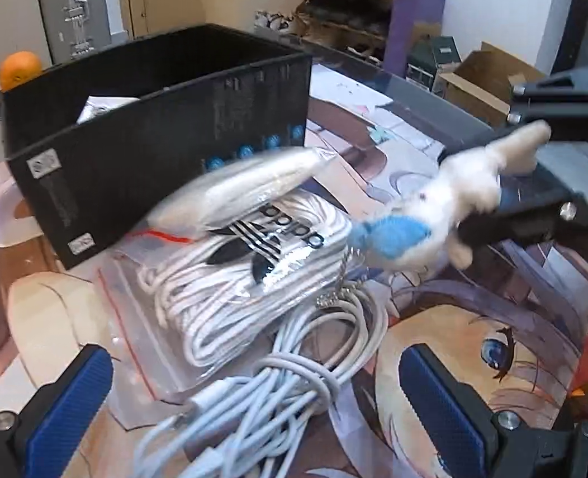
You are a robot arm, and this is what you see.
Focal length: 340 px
Which sits in front relative to the camera, the open black box near (159, 122) or pixel (183, 64)?

open black box near (159, 122)

Is it more than 160 inches from the camera to pixel (117, 1)?

no

Which is the far one, pixel (16, 65) or pixel (11, 258)?

pixel (16, 65)

Does pixel (333, 284) lie beyond 10 inches of the camera?

no

Less than 10 inches between the lens and pixel (307, 51)?

yes

How far into the scene is pixel (220, 64), counting from the camera? Use inches.

10

